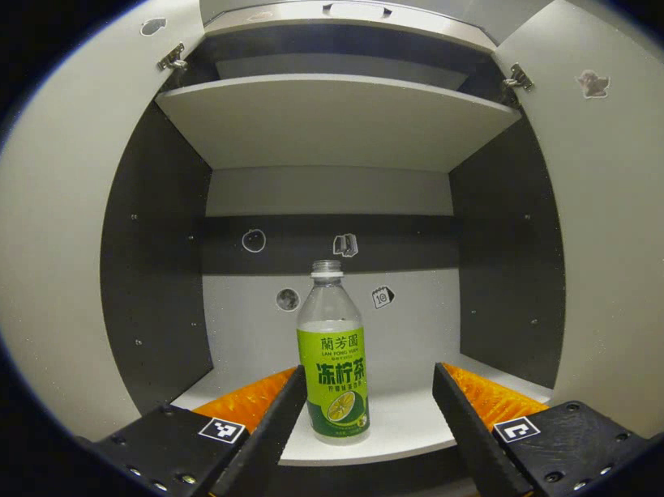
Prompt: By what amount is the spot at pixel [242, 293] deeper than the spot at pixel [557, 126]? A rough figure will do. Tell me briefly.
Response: The spot at pixel [242, 293] is 24 cm farther back.

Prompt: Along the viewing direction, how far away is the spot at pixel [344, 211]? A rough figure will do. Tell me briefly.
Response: 45 cm from the camera.

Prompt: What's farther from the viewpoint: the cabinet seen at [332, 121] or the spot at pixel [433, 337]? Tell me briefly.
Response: The spot at pixel [433, 337], by depth.

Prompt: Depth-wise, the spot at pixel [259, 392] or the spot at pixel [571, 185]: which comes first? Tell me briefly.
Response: The spot at pixel [259, 392] is closer to the camera.

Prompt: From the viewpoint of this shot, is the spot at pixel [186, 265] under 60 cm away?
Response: Yes

